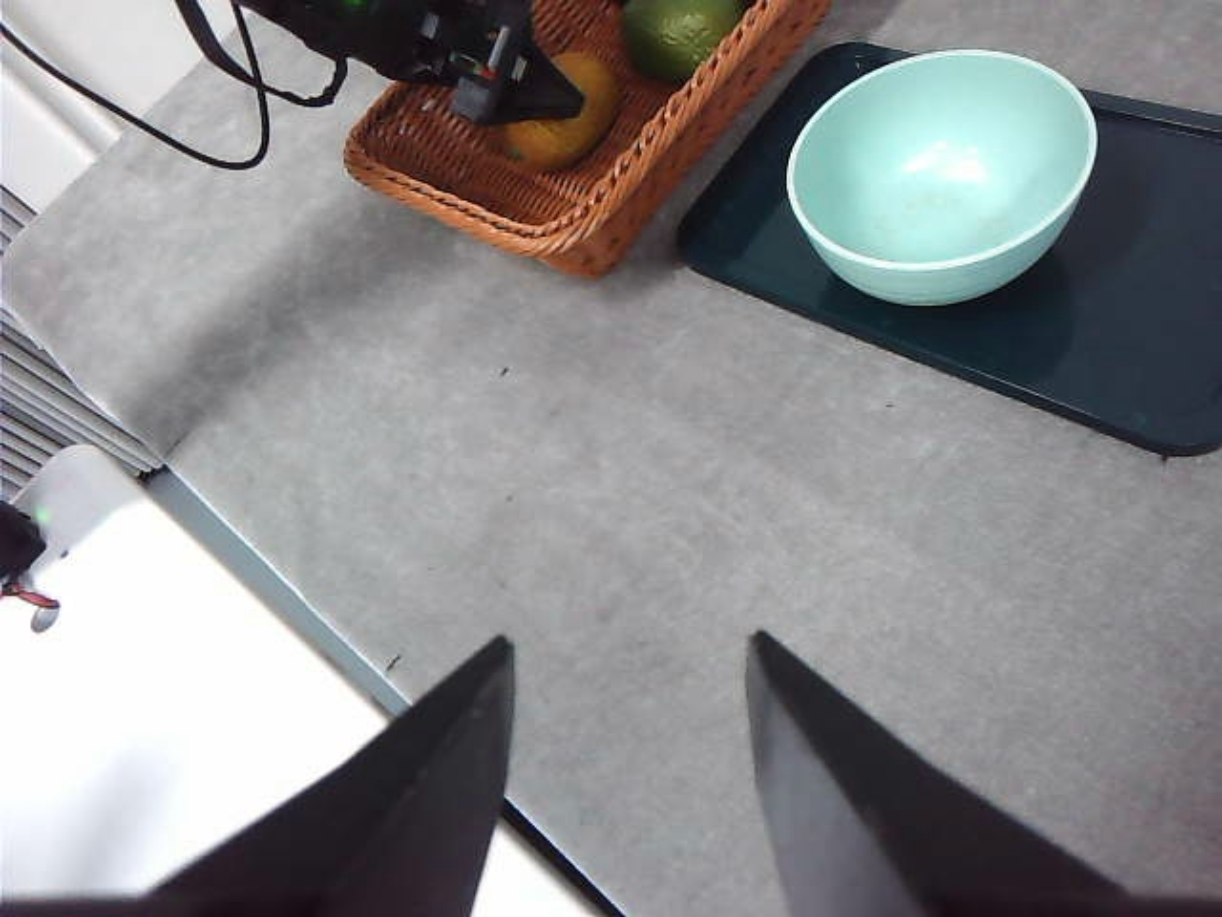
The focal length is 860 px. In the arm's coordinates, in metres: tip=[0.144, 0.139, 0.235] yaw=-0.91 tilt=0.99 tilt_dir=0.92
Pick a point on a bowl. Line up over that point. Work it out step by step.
Bowl: at (940, 172)
Where the gripper would land: (854, 869)
Offset right in the image ~ 0.082 m
Offset up in the image ~ 0.292 m
Image right, in the arm's axes = (cos(yaw), sin(yaw)) = (cos(-0.91), sin(-0.91)) = (0.614, -0.790)
Image up, in the arm's axes = (-sin(yaw), cos(yaw)) = (0.790, 0.614)
Move = offset right * image right + offset up * image up = 0.082 * (0.614, -0.790) + 0.292 * (0.790, 0.614) = (0.281, 0.115) m
Goal = tip + move = (0.144, 0.139) + (0.281, 0.115) = (0.425, 0.254) m
Length of the move = sqrt(0.281**2 + 0.115**2) = 0.304 m
Lined up already (within 0.02 m)? 0.304 >= 0.02, so no
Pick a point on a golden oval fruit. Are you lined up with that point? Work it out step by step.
Golden oval fruit: at (564, 144)
Where the gripper would land: (854, 869)
Offset right in the image ~ -0.100 m
Offset up in the image ~ 0.352 m
Image right, in the arm's axes = (cos(yaw), sin(yaw)) = (cos(-0.91), sin(-0.91)) = (0.614, -0.790)
Image up, in the arm's axes = (-sin(yaw), cos(yaw)) = (0.790, 0.614)
Move = offset right * image right + offset up * image up = -0.100 * (0.614, -0.790) + 0.352 * (0.790, 0.614) = (0.217, 0.295) m
Goal = tip + move = (0.144, 0.139) + (0.217, 0.295) = (0.361, 0.434) m
Length of the move = sqrt(0.217**2 + 0.295**2) = 0.366 m
Lined up (within 0.02 m)? 0.366 >= 0.02, so no
